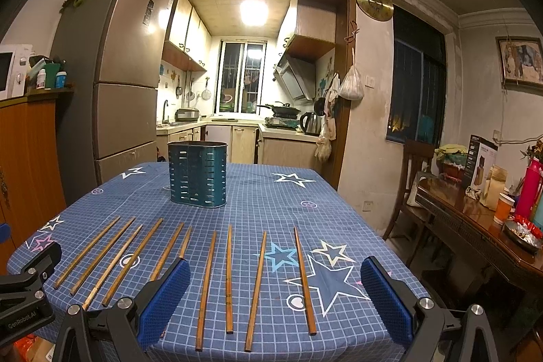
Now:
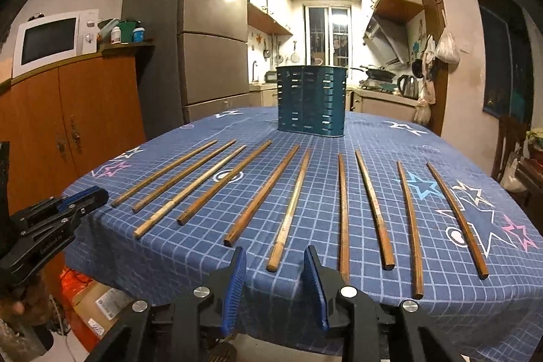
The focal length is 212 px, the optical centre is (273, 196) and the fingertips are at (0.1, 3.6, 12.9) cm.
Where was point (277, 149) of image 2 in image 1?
[166, 228]
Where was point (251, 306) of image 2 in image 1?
[158, 357]
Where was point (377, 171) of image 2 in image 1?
[242, 247]
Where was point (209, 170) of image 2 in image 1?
[117, 254]
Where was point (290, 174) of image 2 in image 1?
[173, 259]
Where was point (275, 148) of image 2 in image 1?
[165, 228]
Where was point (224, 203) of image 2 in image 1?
[128, 288]
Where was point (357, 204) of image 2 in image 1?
[217, 284]
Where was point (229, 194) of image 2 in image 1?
[131, 279]
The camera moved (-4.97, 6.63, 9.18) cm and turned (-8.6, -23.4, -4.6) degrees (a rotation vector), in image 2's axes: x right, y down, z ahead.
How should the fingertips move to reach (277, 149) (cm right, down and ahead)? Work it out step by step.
Match in image 1: (166, 228)
Lens distortion: too large to triangulate
Depth by eye ≈ 33.0 cm
Right of the camera ≈ 0.7 cm
Down from the camera ≈ -7.5 cm
From the fingertips = (right, down, depth) - fingertips = (0.7, -7.5, 33.0) - (0.1, 3.6, 12.9) = (0.6, -11.1, 20.1) cm
Between the fingers? no
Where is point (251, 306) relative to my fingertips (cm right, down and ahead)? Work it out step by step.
Match in image 1: (158, 357)
Lens distortion: too large to triangulate
Depth by eye ≈ 12.9 cm
Right of the camera ≈ -1.5 cm
Down from the camera ≈ 7.4 cm
From the fingertips = (right, down, depth) - fingertips = (-1.5, 7.4, 12.9) - (0.1, 3.6, 12.9) = (-1.6, 3.8, 0.0) cm
Between the fingers? no
